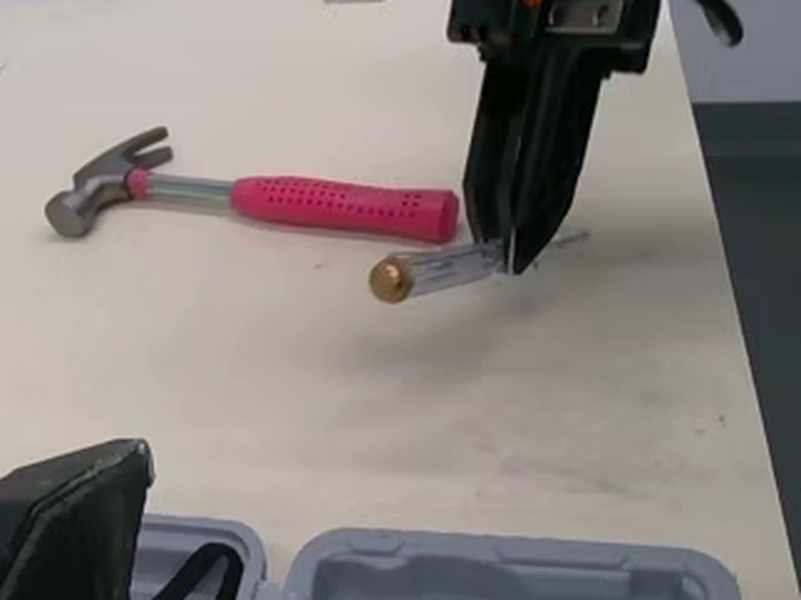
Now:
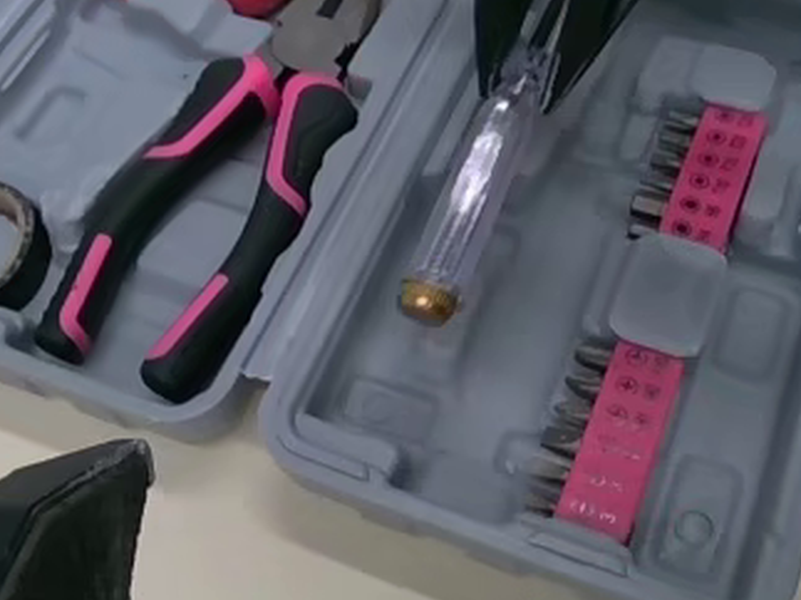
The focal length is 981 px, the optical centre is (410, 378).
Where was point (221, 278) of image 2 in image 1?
out of view
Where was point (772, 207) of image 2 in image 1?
out of view
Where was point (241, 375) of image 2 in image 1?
out of view
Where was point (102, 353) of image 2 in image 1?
out of view
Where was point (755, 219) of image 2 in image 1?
out of view
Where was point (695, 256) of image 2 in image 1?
out of view
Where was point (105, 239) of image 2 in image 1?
out of view
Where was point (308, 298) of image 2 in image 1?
out of view
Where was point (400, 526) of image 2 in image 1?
out of view
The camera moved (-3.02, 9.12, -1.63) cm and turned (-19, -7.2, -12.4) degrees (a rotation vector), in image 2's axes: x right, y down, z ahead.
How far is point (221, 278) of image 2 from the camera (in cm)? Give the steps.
Same point in image 1: out of view, so can't triangulate
Depth ≈ 23.5 cm
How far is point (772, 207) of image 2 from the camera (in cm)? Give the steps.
Same point in image 1: out of view, so can't triangulate
Depth ≈ 23.8 cm
